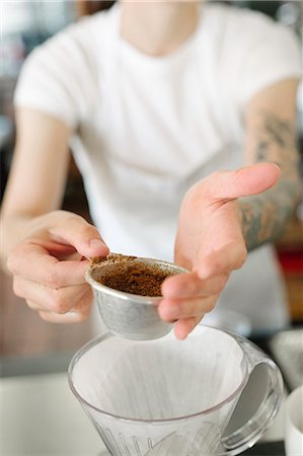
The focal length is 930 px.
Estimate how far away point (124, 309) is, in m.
0.578
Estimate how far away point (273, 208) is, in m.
0.799
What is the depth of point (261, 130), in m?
0.913
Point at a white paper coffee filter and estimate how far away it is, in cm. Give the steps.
Location: (160, 375)
Opposite edges: (75, 383), (239, 367)
Apparent size = √((239 − 75)² + (383 − 367)²) = 165 px
Real size ≈ 11.5 cm
Distance from the camera = focal length × real size ÷ apparent size = 930 × 11.5 ÷ 165 = 64.8 cm
